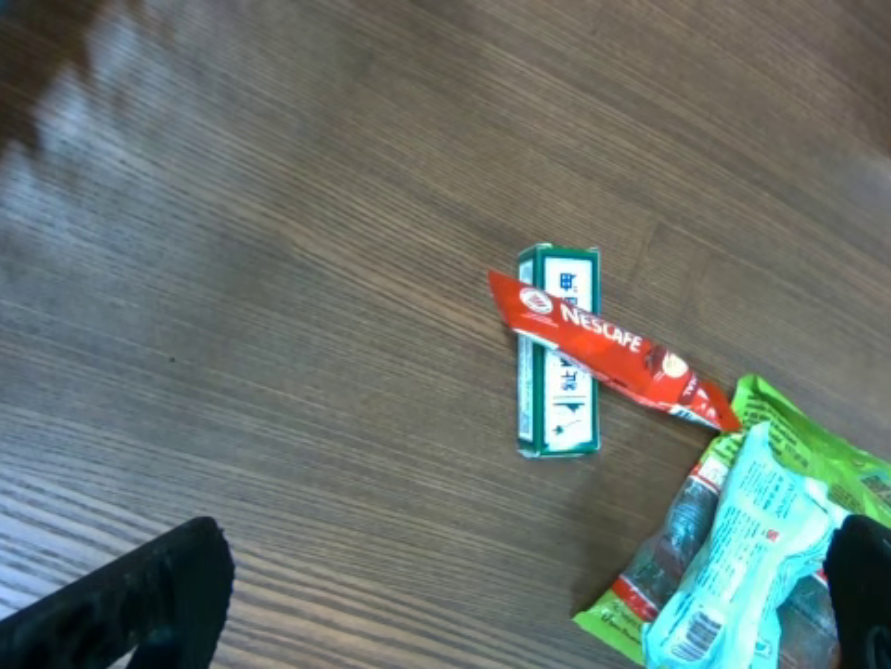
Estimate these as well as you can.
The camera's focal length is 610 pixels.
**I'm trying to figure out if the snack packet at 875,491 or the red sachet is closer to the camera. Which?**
The red sachet sits closer.

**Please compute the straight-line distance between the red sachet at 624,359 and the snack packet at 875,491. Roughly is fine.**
I get 18 cm.

